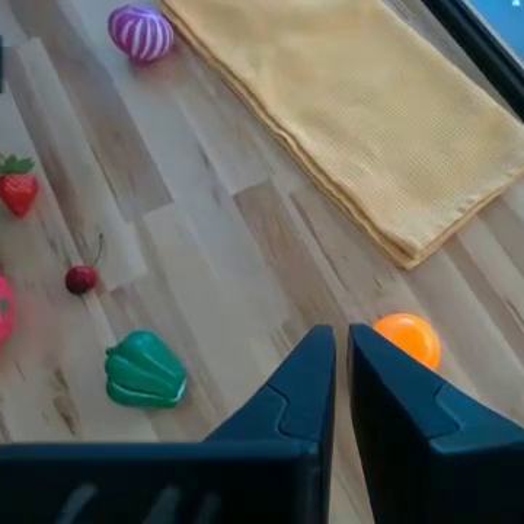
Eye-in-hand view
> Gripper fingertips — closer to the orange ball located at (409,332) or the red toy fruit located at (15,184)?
The orange ball
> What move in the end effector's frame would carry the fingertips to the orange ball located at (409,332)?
Right 7.3 cm, down 11.2 cm, forward 21.1 cm
